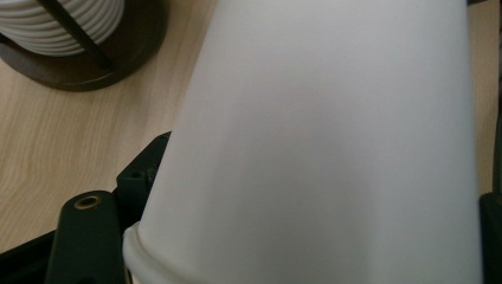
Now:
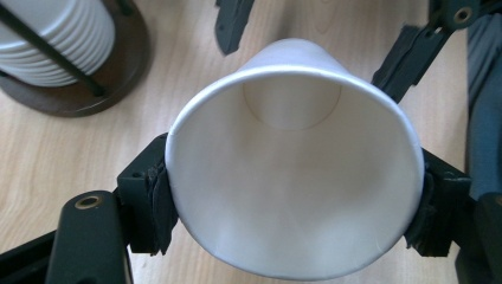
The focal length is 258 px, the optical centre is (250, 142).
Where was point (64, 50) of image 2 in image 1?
[72, 11]
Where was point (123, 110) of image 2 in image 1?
[131, 86]
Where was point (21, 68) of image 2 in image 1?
[24, 30]
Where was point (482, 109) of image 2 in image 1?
out of view
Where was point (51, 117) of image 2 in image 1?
[53, 90]
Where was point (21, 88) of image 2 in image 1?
[22, 56]
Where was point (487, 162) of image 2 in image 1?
out of view
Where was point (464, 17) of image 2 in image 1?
moved
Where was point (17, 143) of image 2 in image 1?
[15, 116]
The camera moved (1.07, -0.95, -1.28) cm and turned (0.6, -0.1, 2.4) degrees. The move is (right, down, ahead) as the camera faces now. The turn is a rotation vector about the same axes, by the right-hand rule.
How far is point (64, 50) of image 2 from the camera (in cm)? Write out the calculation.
Match in image 1: (72, 11)
Lens distortion: small
Corrected for the turn = (72, 11) rotated by (-0.6, 0.1, -2.4) degrees = (68, 22)
Parallax in y = 22 - 50 = -28 px
Pixels from centre = 22 - 142 = -120 px
Depth = (focal length * move down - pixels from centre * move ahead) / parallax = (258 * (-0.95) - (-120) * (-1.28)) / (-28) = (-245.1 - 153.6) / (-28) = -398.7 / (-28) = 14.2 cm
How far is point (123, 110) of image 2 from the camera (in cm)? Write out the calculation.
Match in image 1: (131, 86)
Lens distortion: small
Corrected for the turn = (131, 86) rotated by (-0.6, 0.1, -2.4) degrees = (130, 94)
Parallax in y = 94 - 110 = -16 px
Pixels from centre = 94 - 142 = -48 px
Depth = (focal length * move down - pixels from centre * move ahead) / parallax = (258 * (-0.95) - (-48) * (-1.28)) / (-16) = (-245.1 - 61.44) / (-16) = -306.54 / (-16) = 19.2 cm
